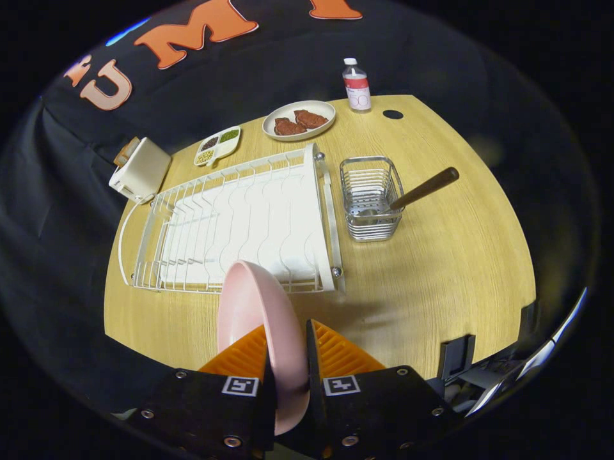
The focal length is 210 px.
Q: How far are the wooden table at 451,274 and the small bottle at 357,86 from each other? Measure in cm. Number only.
A: 47.0
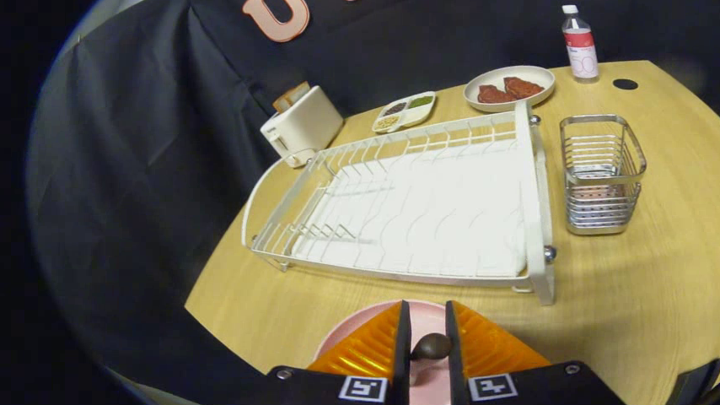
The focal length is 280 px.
Q: How far are the small divided dish at 403,110 and the white toaster at 302,127 from each other? Measure in cm. Number only.
A: 25.0
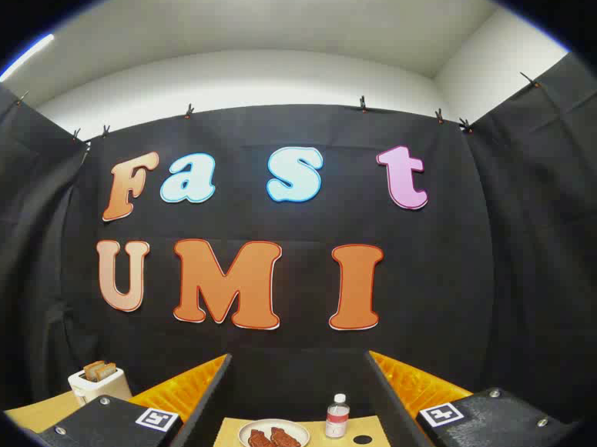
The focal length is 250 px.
Q: How far are pixel 286,99 and pixel 258,356 from each other? Measure in cm. Number only.
A: 118.8
